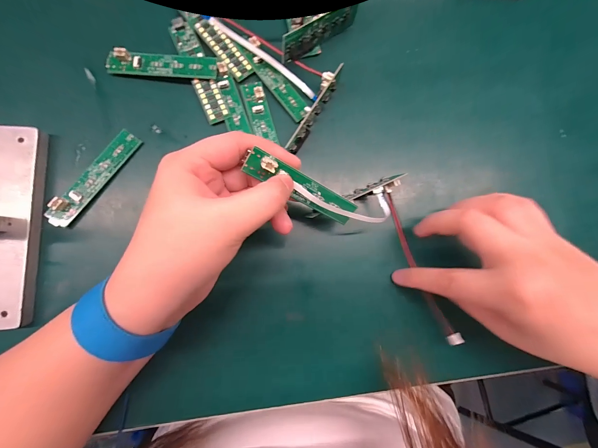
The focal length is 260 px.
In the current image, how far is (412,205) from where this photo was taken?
0.23m

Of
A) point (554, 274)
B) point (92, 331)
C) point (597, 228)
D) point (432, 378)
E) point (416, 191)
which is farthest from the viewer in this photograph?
point (597, 228)

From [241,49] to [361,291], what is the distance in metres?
0.22

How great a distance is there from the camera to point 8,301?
0.576 ft

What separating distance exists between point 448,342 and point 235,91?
255 mm

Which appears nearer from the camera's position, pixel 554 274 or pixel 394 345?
pixel 554 274

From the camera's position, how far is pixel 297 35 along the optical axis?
19.7 centimetres

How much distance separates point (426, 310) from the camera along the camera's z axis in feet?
0.68

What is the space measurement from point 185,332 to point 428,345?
17.7cm

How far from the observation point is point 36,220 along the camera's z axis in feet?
0.61

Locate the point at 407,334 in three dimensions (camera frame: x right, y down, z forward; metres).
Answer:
(0.084, 0.086, 0.203)

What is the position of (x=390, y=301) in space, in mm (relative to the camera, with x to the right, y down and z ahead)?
(74, 63, 212)

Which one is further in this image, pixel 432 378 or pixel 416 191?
pixel 416 191

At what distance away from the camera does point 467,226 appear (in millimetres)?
162

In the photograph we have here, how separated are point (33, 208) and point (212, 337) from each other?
0.508 feet

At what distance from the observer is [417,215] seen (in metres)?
0.23

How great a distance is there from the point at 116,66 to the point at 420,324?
30.8 centimetres

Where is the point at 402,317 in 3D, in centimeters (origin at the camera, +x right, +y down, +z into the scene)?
(8.2, 7.4, 20.7)

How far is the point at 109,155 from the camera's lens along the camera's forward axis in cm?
19.8

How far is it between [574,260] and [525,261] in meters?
0.04

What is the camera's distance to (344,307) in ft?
0.70

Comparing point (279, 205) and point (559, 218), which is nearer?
point (279, 205)

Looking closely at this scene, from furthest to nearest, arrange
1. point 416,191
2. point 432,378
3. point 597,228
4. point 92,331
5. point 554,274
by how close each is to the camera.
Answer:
point 597,228 > point 416,191 > point 432,378 > point 554,274 > point 92,331
